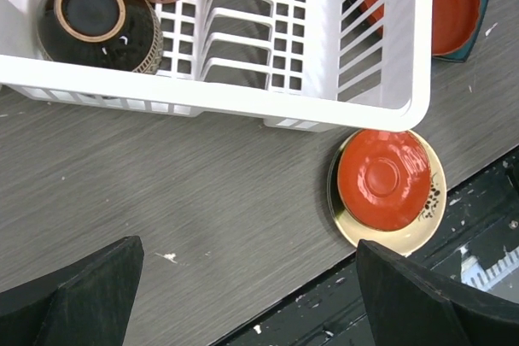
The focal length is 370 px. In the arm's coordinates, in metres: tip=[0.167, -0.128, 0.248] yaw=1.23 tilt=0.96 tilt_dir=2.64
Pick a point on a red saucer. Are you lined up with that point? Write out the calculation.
Red saucer: pixel (383, 170)
Spot straight below the gripper: (197, 230)
Gap right in the picture ≈ 0.206 m
Gap up in the picture ≈ 0.069 m
Picture right, in the arm's axes = (cos(yaw), sin(yaw)) = (cos(1.23), sin(1.23)) = (0.334, 0.942)
Picture up, in the arm's axes = (-sin(yaw), cos(yaw)) = (-0.942, 0.334)
Move = gap right · picture right + gap up · picture up = 0.206 · (0.334, 0.942) + 0.069 · (-0.942, 0.334) = (0.004, 0.217) m
Goal = tip + move = (0.167, -0.128) + (0.004, 0.217) = (0.171, 0.089) m
Length of the move = √(0.004² + 0.217²) = 0.217 m
Lined up (within 0.02 m)? 0.217 ≥ 0.02, so no
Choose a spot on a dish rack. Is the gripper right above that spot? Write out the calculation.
Dish rack: pixel (311, 49)
Spot straight below the gripper: (197, 230)
Gap right in the picture ≈ 0.120 m
Gap up in the picture ≈ 0.201 m
Picture right, in the arm's axes = (cos(yaw), sin(yaw)) = (cos(1.23), sin(1.23)) = (0.334, 0.942)
Picture up, in the arm's axes = (-sin(yaw), cos(yaw)) = (-0.942, 0.334)
Move = gap right · picture right + gap up · picture up = 0.120 · (0.334, 0.942) + 0.201 · (-0.942, 0.334) = (-0.149, 0.180) m
Goal = tip + move = (0.167, -0.128) + (-0.149, 0.180) = (0.018, 0.052) m
Length of the move = √((-0.149)² + 0.180²) = 0.234 m
Lined up (within 0.02 m)? 0.234 ≥ 0.02, so no
